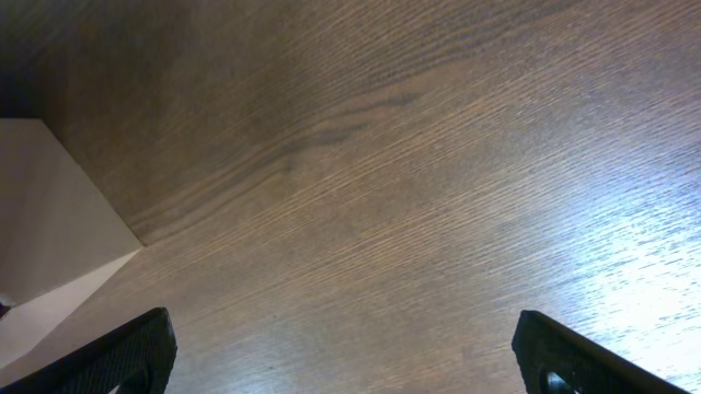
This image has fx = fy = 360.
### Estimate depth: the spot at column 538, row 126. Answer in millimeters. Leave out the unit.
214

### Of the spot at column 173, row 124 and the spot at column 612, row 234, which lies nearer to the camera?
spot at column 612, row 234

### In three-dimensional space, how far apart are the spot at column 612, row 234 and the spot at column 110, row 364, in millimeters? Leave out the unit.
258

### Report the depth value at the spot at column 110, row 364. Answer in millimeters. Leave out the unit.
69

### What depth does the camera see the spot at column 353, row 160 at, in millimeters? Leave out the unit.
243

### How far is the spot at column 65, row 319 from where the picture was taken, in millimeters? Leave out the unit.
332

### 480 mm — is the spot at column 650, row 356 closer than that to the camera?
yes

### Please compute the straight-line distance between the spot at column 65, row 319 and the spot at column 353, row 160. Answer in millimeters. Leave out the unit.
317

